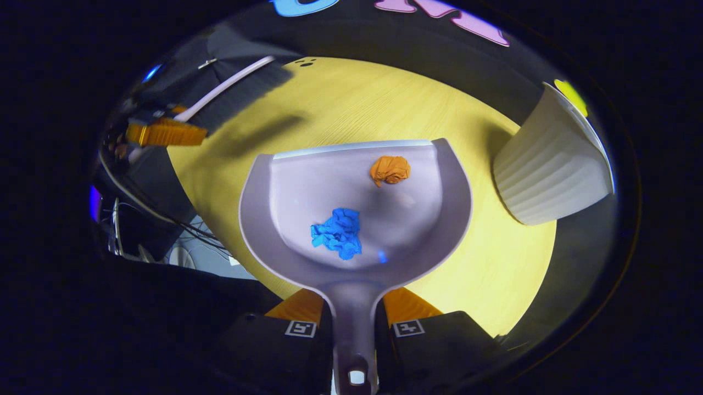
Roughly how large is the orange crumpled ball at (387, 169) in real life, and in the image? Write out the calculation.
Real size ≈ 3.9 cm
Opposite edges: (369, 174), (409, 165)
Size in the image = √((409 - 369)² + (174 - 165)²) = 41 px
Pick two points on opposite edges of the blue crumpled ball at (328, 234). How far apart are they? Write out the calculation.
Real size ≈ 4.3 cm
Opposite edges: (311, 236), (358, 233)
Size in the image = √((358 - 311)² + (236 - 233)²) = 47 px
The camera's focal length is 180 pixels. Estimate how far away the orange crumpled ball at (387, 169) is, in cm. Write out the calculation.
Depth = focal length × real size / size in the image = 180 × 3.9 / 41 = 17.1 cm
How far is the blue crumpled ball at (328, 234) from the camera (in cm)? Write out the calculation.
Depth = focal length × real size / size in the image = 180 × 4.3 / 47 = 16.5 cm
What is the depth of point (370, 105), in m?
0.24
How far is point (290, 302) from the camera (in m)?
0.10
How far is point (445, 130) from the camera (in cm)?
21.9
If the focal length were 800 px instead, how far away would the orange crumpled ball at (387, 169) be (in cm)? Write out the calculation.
Depth = focal length × real size / size in the image = 800 × 3.9 / 41 = 76.1 cm
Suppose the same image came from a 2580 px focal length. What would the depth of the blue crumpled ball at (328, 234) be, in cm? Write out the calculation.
Depth = focal length × real size / size in the image = 2580 × 4.3 / 47 = 236.0 cm
